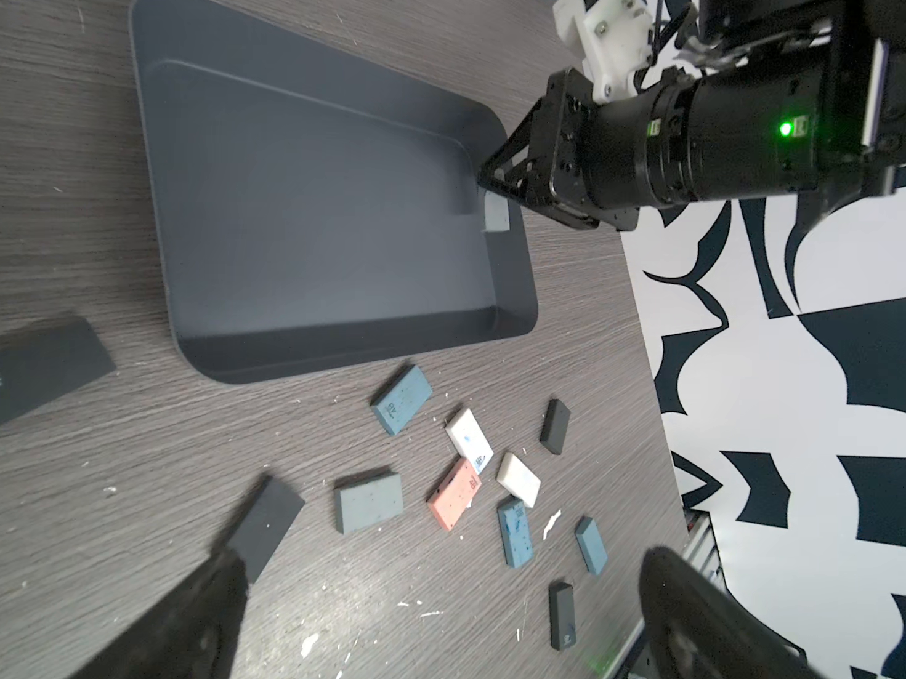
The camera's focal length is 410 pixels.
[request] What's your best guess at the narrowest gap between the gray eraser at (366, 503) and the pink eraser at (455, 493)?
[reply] 3 cm
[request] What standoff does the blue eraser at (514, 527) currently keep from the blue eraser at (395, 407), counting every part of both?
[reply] 12 cm
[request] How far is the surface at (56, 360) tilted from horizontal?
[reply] 3 deg
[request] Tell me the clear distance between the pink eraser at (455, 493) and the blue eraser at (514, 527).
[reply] 4 cm
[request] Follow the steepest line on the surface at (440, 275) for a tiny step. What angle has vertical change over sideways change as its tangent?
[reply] 1 deg
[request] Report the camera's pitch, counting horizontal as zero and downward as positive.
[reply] 46 deg
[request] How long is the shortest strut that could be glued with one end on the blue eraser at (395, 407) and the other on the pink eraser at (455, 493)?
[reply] 5 cm
